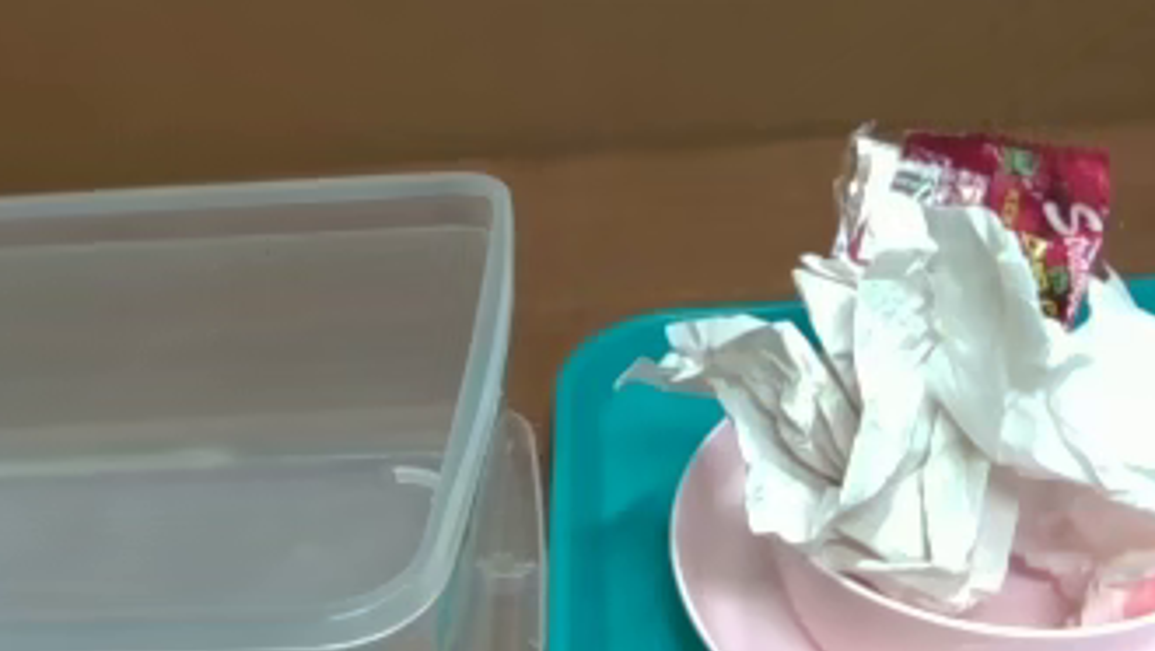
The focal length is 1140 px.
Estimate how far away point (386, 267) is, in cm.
35.5
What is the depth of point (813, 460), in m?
0.265
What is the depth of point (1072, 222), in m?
0.297
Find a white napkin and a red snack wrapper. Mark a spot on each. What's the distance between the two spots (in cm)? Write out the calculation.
White napkin: at (967, 439), depth ≈ 25.6 cm
Red snack wrapper: at (1037, 180), depth ≈ 29.7 cm
Difference across the image ≈ 7.2 cm
Depth difference = 29.7 - 25.6 = 4.1 cm
Total distance = √(difference across the image² + depth difference²) = √(7.2² + 4.1²) = 8.3 cm
